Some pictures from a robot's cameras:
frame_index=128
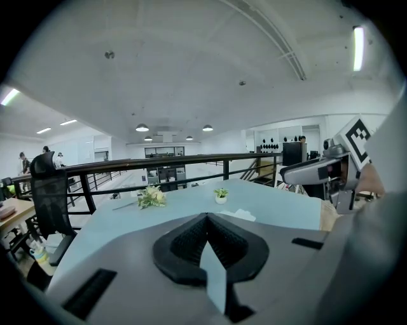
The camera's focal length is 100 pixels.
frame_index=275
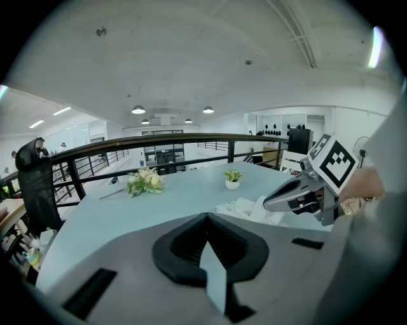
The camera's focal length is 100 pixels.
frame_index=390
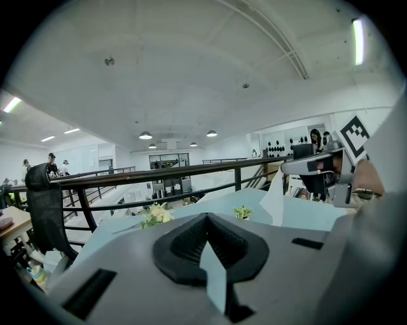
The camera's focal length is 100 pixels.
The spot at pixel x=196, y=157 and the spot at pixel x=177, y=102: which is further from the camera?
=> spot at pixel x=196, y=157
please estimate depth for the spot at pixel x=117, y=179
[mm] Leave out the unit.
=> 502
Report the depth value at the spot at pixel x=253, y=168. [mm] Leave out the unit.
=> 3355
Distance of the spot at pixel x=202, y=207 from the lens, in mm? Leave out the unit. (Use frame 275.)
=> 300
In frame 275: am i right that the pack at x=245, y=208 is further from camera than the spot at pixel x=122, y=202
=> no
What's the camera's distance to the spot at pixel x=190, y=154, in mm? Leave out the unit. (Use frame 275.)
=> 7443
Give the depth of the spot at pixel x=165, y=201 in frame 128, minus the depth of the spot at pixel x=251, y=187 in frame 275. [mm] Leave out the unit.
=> 103
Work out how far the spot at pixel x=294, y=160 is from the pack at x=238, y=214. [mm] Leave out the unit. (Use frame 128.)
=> 1765
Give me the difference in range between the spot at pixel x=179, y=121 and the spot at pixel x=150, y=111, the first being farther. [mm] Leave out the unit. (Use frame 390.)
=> 1316
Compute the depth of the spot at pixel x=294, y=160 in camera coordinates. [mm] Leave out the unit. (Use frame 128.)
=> 1319
